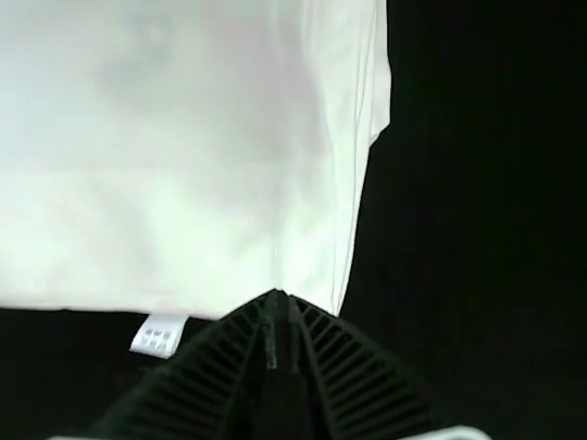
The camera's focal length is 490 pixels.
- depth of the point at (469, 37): 17.7 cm.
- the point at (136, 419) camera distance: 8.6 cm.
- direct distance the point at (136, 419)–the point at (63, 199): 11.4 cm.
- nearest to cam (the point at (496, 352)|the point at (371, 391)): The point at (371, 391).
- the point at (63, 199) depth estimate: 17.7 cm.
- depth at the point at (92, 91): 17.9 cm.
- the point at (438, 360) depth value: 18.6 cm.
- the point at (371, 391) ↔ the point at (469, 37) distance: 14.0 cm.
